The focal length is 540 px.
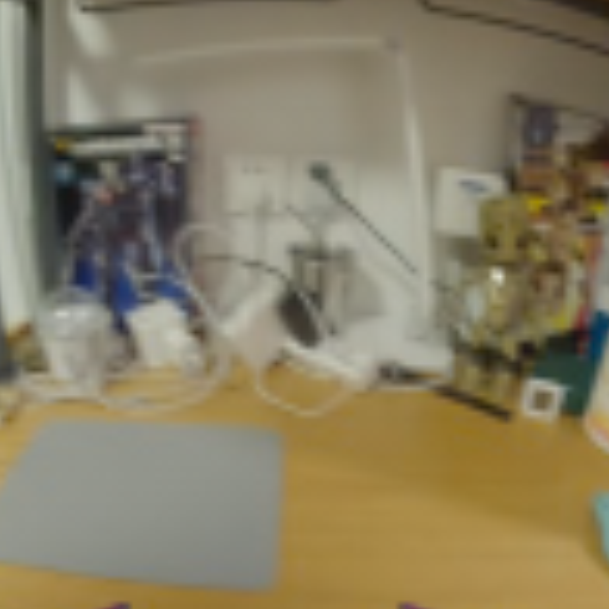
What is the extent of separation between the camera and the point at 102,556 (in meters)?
0.37

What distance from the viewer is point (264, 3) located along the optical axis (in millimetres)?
648

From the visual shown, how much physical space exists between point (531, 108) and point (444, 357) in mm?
351

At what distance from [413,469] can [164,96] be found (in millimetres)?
570

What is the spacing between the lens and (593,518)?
17.21 inches

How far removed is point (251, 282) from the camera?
790 millimetres

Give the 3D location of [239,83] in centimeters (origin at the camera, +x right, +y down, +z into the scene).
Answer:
(-8.1, -30.3, 69.3)

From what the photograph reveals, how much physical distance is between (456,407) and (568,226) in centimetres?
30.0

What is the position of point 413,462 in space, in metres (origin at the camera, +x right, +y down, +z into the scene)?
(0.109, 0.152, 0.512)

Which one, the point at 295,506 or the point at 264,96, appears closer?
the point at 295,506

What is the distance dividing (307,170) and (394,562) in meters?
0.52

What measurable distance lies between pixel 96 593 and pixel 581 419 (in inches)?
22.47

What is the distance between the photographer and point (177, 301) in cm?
72.0

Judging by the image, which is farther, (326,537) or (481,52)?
(481,52)

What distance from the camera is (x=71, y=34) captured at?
661mm

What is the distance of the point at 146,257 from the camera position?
2.288ft

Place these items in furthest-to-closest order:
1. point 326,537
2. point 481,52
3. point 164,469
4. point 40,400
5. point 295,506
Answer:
point 481,52 → point 40,400 → point 164,469 → point 295,506 → point 326,537

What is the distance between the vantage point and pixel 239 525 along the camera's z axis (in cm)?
42.1

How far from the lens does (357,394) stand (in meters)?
0.63

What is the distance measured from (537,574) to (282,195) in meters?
0.56

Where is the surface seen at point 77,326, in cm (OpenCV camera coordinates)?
(-26.3, 1.9, 59.9)

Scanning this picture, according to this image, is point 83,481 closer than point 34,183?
Yes

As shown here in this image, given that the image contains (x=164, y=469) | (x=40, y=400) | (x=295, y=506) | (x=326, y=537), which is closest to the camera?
(x=326, y=537)
